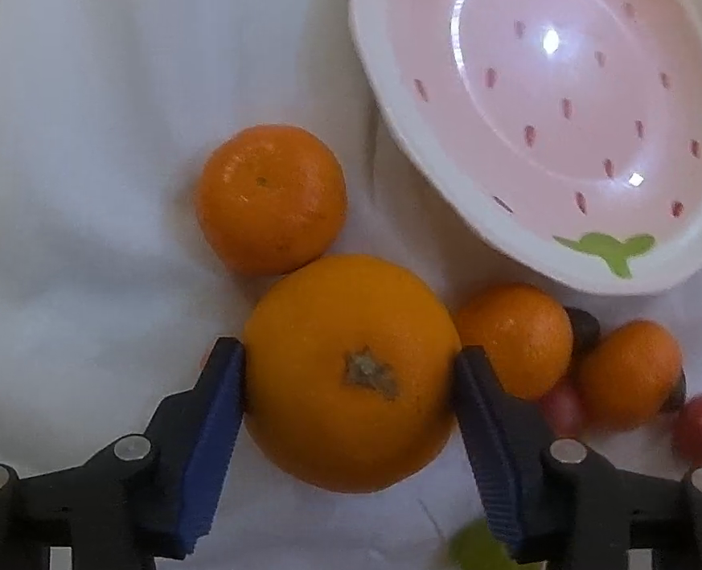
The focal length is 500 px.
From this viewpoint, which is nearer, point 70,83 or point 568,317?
point 70,83

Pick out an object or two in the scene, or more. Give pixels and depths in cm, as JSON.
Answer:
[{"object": "smaller orange", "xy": [272, 198], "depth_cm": 12.7}, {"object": "white cloth", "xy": [65, 133], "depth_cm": 12.9}, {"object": "pink plate", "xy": [548, 68], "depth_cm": 18.0}, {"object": "green fruit", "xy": [487, 563], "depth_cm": 14.4}]

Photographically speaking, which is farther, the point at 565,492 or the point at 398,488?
the point at 398,488

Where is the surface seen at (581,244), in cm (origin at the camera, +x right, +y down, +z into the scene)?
(8.2, -1.3, 16.3)

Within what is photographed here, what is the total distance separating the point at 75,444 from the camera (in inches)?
5.23

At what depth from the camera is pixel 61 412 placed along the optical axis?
5.21 inches

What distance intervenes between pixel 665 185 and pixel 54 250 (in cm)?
23.7

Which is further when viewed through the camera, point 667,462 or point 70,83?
point 667,462

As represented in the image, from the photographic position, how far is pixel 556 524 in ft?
0.215

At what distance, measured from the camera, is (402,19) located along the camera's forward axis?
15.7 centimetres

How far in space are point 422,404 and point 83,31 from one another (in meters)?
0.148

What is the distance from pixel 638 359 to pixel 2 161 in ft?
0.721

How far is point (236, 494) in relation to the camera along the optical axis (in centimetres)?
14.4

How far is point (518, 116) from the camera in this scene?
17.6 centimetres

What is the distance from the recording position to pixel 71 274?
134 mm

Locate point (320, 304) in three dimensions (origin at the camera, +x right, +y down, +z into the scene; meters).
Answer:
(-0.007, 0.004, 0.112)

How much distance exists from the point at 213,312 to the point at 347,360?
5.9 cm

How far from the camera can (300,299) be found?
0.372 feet
